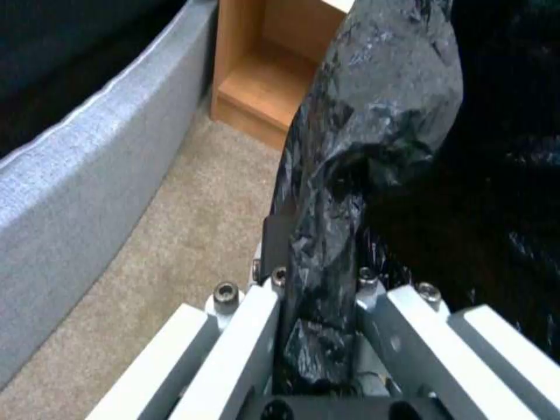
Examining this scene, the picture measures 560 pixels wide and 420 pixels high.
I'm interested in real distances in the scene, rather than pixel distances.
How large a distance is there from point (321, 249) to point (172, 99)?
18.85 inches

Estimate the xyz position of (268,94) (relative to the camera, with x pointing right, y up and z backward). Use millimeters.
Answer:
(-31, 211, -697)

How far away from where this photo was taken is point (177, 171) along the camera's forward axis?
57.9cm

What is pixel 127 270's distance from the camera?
445mm

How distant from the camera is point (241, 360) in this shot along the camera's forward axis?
7.1cm

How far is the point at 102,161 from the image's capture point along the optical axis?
35.4cm

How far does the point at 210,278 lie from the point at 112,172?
0.191 meters

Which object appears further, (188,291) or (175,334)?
(188,291)

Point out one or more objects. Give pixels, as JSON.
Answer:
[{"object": "bin", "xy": [385, 87]}]

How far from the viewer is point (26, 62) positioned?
278 mm

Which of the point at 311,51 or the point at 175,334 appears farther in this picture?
the point at 311,51

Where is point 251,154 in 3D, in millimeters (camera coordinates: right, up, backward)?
(-69, 95, -664)

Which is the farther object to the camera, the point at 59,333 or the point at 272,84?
the point at 272,84

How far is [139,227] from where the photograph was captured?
19.27 inches

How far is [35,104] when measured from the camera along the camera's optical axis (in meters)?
0.297

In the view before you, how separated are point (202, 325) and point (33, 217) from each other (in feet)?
1.028

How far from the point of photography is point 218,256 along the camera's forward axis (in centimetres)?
50.3

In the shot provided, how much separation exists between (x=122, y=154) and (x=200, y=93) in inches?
11.52
